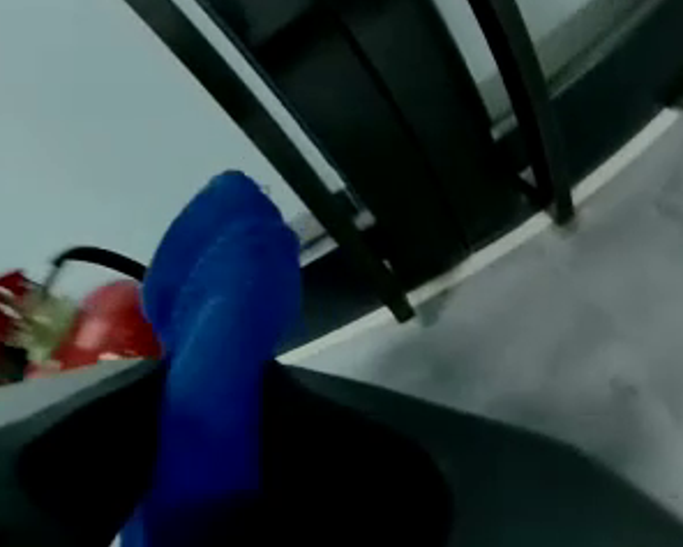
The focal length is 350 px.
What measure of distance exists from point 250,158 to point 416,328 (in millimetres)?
344

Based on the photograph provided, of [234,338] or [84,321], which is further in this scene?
[84,321]

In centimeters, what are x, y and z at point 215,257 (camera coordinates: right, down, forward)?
(-3.7, -0.4, 10.1)

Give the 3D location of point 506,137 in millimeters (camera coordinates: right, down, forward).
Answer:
(220, -162, 438)

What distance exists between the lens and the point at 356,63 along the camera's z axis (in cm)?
33.9

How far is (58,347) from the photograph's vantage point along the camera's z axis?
0.173 m

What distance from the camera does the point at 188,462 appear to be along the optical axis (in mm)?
85

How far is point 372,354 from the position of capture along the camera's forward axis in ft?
1.840

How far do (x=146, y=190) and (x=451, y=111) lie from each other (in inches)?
15.44

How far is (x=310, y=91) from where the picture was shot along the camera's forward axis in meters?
0.348

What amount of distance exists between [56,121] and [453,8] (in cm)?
48.7

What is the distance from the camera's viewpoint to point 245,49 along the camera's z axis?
0.300 m

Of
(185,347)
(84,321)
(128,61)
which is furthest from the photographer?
(128,61)

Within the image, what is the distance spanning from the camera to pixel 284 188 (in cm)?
42.9

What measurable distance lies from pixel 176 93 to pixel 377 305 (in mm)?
434

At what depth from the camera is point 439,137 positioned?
42.0 centimetres

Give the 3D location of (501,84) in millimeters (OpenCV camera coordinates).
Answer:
(211, -217, 402)

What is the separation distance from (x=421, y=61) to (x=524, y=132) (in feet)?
0.459

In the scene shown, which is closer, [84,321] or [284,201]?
[84,321]

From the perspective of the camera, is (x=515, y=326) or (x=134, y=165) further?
(x=515, y=326)

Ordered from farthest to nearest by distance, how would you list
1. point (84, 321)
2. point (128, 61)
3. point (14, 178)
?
1. point (14, 178)
2. point (128, 61)
3. point (84, 321)

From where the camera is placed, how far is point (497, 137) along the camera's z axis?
437 millimetres

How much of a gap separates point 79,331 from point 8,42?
1.178 feet
